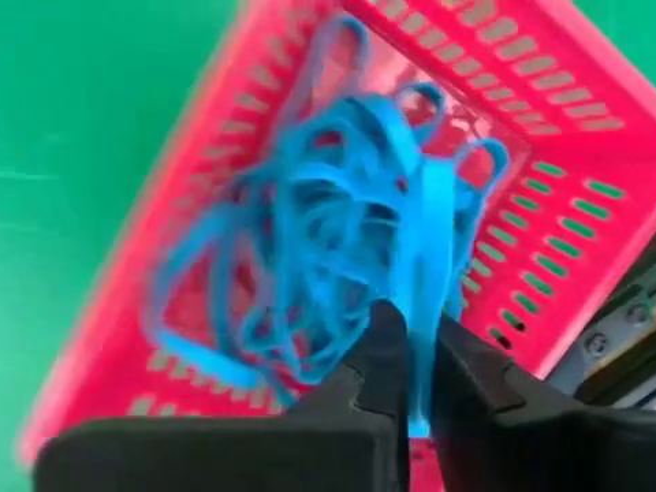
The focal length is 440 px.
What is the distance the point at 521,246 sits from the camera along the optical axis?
0.140 meters

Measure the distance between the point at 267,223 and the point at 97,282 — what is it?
65 millimetres

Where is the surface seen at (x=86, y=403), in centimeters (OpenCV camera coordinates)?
(-5.8, 3.9, 11.4)

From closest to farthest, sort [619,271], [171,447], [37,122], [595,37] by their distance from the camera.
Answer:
[171,447], [595,37], [619,271], [37,122]

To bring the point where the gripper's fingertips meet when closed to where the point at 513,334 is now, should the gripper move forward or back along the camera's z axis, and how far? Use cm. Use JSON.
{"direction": "forward", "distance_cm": 2.4}

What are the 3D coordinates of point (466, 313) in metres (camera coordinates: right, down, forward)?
(0.048, 0.023, 0.149)

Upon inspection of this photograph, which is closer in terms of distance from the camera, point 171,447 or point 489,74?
point 171,447

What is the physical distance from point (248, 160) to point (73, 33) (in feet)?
0.188

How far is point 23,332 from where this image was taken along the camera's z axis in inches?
6.17

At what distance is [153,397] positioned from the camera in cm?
13.6

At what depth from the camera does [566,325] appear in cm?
11.9

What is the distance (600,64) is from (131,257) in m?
0.110

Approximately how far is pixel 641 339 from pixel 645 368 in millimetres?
13

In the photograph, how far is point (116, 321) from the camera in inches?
4.02

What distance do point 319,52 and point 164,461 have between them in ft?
0.387

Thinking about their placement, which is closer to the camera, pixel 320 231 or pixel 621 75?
pixel 621 75

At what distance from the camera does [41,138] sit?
0.448 feet

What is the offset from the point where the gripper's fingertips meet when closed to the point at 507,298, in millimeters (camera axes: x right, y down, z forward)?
(36, -2, 30)

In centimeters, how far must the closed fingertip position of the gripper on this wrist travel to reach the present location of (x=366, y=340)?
2.7

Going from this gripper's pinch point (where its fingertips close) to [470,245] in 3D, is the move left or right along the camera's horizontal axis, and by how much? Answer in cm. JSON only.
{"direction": "right", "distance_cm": 2.7}

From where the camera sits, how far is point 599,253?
11.8 centimetres

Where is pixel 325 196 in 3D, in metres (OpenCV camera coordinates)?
(0.000, -0.014, 0.127)

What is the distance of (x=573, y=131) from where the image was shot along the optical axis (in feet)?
0.406

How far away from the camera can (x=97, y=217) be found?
146 millimetres

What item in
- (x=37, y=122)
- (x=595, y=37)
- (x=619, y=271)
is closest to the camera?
(x=595, y=37)

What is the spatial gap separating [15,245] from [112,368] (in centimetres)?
5.7

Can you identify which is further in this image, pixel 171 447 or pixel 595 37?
pixel 595 37
